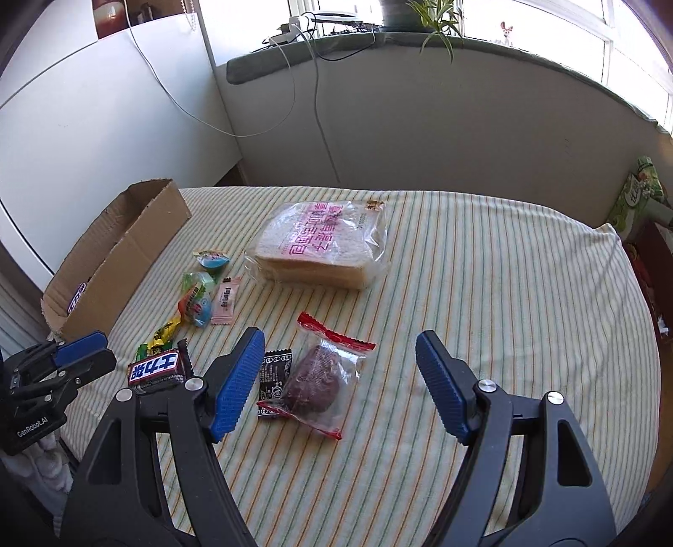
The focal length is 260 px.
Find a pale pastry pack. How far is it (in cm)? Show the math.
Pixel: (332, 244)
Edges: (249, 246), (385, 244)
Size in pixels = √((385 - 249)² + (246 - 244)²) = 136 px
Physical size ≈ 11.2 cm
Depth = focal length · physical size / size in pixels = 260 · 11.2 / 136 = 21.4 cm
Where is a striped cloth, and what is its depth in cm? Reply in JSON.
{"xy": [531, 295], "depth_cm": 17.6}
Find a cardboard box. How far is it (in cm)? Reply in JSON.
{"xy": [120, 245], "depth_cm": 21.4}
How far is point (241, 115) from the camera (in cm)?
60.3
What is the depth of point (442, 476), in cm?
10.8
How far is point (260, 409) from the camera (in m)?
0.154
